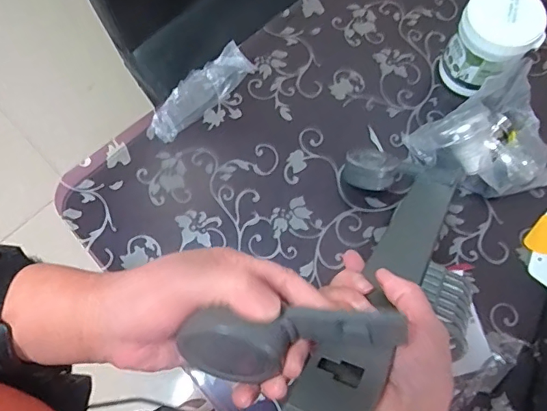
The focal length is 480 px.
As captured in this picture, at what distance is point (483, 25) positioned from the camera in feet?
1.740

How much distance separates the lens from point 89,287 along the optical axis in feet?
0.813

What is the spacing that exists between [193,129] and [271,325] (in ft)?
1.296

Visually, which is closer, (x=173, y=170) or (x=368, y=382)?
(x=368, y=382)

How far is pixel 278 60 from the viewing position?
0.626 meters

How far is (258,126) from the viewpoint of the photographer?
59.3cm

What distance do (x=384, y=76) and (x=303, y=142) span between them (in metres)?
0.143

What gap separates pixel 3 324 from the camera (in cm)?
24.5

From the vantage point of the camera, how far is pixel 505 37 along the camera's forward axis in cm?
52.5

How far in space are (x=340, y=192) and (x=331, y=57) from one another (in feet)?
0.622

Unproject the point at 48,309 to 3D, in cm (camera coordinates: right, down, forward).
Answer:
(-11.7, 5.4, 24.2)

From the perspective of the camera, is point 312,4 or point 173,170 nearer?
point 173,170

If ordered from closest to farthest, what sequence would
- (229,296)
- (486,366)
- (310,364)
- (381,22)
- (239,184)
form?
1. (229,296)
2. (310,364)
3. (486,366)
4. (239,184)
5. (381,22)

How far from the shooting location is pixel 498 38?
1.726ft

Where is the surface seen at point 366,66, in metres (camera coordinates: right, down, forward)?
(0.119, -0.178, 0.623)

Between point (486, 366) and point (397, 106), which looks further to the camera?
point (397, 106)

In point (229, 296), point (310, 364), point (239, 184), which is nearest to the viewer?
point (229, 296)

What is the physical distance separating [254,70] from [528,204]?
1.205 ft

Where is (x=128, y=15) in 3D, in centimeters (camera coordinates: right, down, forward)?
(-38.2, -49.7, 125.8)

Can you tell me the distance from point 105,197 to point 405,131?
370 mm

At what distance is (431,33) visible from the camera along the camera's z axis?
2.102 ft

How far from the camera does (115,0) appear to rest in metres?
1.209
